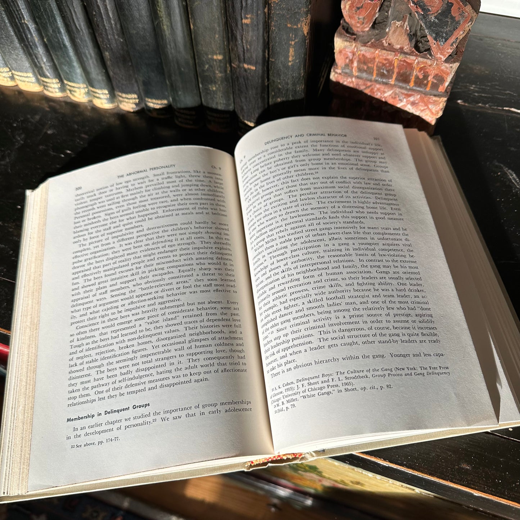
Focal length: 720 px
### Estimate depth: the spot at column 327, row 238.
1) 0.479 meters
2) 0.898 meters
1) 0.479 meters

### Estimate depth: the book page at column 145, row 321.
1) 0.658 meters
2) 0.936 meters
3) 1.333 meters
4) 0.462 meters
4) 0.462 meters

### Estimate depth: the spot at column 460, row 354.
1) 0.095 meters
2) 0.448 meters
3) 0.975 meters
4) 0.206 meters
2) 0.448 meters

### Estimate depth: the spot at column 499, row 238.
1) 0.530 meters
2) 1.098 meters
1) 0.530 meters

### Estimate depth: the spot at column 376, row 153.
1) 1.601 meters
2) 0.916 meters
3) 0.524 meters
3) 0.524 meters

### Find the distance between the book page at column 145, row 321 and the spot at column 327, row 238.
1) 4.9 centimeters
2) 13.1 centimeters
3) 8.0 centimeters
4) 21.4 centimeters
2) 13.1 centimeters

